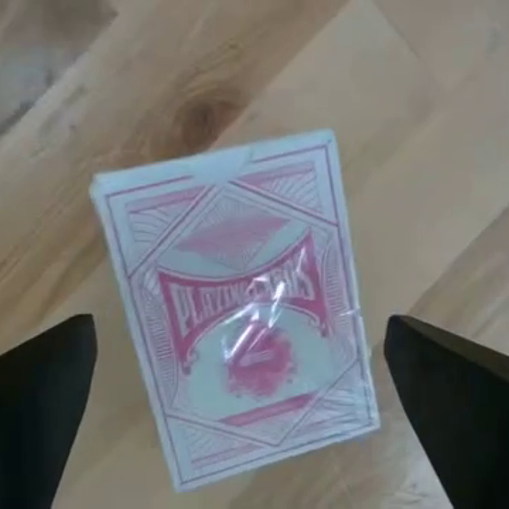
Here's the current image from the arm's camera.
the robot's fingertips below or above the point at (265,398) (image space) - Above.
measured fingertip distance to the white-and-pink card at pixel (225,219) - 3 centimeters.
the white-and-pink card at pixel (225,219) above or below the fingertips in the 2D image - Above.
